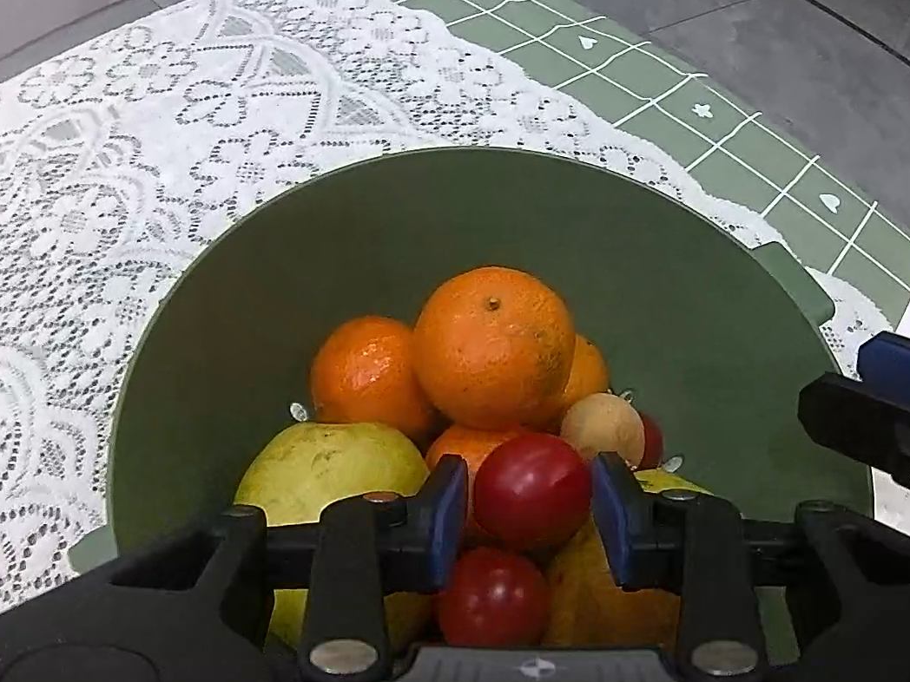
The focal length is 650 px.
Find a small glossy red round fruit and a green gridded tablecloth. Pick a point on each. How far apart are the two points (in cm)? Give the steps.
Small glossy red round fruit: pixel (531, 491), depth ≈ 15.5 cm
Green gridded tablecloth: pixel (621, 57), depth ≈ 41.9 cm
Gap in the image plane ≈ 22.8 cm
Depth gap = 41.9 − 15.5 = 26.4 cm
Total distance = √(gap in the image plane² + depth gap²) = √(22.8² + 26.4²) = 34.9 cm
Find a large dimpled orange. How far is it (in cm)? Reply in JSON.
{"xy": [495, 348], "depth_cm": 17.3}
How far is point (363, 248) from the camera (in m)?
0.204
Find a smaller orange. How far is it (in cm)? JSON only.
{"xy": [369, 374], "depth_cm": 19.1}
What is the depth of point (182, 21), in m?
0.379
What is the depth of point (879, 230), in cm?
36.2
